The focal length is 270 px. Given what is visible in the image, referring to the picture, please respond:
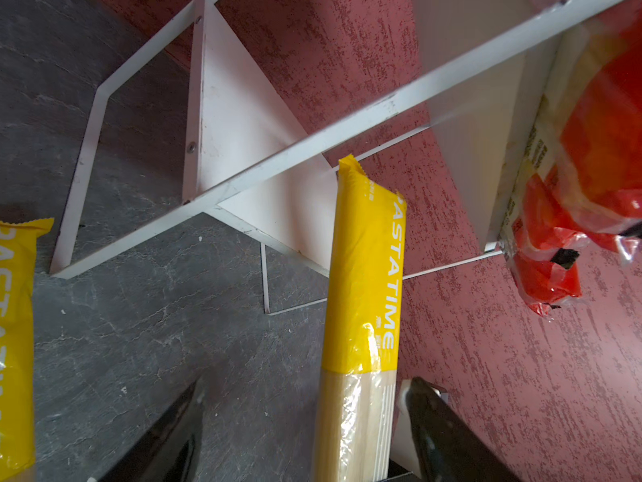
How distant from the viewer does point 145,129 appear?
0.327m

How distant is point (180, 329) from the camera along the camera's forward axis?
0.965 feet

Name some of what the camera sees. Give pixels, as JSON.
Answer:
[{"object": "slanted package", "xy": [362, 271]}]

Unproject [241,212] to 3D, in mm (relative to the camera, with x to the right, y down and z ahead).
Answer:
(-55, -18, 182)

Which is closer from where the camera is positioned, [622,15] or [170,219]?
[622,15]

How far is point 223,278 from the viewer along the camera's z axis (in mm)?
379

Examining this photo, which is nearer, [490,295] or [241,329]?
[241,329]

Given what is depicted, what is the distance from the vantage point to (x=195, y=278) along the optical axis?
33.3cm

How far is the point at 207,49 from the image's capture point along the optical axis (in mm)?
203

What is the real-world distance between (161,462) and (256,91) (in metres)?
0.279

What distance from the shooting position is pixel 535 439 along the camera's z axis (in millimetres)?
630

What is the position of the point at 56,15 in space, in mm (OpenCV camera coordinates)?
(-277, -220, 265)

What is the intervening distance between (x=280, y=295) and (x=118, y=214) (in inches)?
11.62

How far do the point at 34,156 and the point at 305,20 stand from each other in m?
0.431

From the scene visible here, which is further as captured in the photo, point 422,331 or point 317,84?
point 422,331

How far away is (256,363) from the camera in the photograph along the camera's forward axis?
15.33 inches

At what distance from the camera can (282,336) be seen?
1.542ft

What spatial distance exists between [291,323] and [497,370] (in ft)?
1.688
